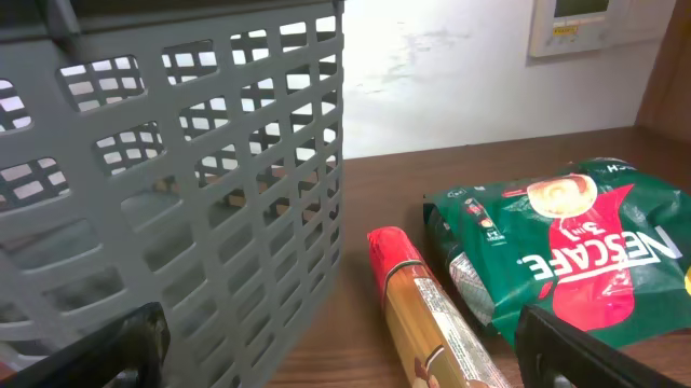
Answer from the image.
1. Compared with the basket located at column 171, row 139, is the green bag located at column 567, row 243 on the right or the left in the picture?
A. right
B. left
A
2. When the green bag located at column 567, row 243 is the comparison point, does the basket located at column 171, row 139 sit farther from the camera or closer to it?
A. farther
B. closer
B
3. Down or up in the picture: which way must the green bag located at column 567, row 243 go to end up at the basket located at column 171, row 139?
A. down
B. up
B
